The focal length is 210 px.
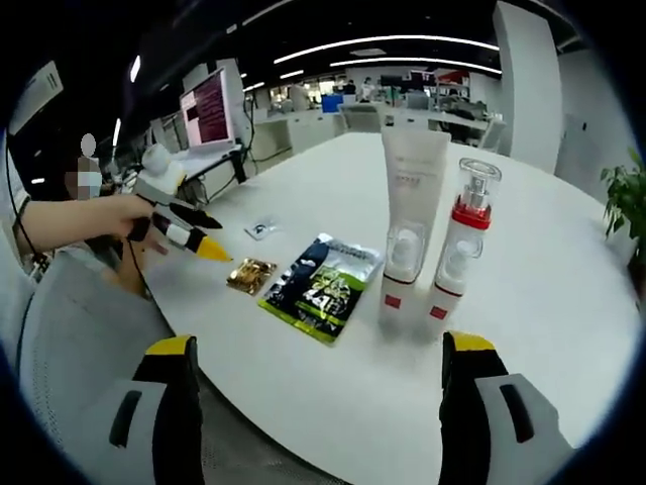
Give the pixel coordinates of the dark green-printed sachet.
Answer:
[321,283]

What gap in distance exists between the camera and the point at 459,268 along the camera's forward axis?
13.4 centimetres

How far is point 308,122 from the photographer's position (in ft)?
8.246

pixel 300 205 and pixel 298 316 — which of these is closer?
pixel 298 316

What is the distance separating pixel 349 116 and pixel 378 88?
3.701 metres

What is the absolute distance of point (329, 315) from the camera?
0.240 m

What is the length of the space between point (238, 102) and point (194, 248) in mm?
470

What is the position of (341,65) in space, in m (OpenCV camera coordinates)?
(0.586, -4.663, 4.130)

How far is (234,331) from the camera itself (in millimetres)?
239

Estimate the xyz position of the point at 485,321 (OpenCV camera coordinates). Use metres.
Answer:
(0.200, 0.094, 0.189)

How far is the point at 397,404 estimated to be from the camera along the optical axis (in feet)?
0.485

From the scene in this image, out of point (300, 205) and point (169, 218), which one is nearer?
point (169, 218)

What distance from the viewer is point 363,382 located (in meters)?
0.174

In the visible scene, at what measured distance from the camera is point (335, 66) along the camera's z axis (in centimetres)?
418.4

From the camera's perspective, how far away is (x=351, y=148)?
2.658 ft

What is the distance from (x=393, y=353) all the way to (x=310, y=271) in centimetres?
15.9

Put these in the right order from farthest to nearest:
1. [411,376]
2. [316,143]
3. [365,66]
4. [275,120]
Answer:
[365,66] > [275,120] > [316,143] > [411,376]

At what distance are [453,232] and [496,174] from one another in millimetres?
65
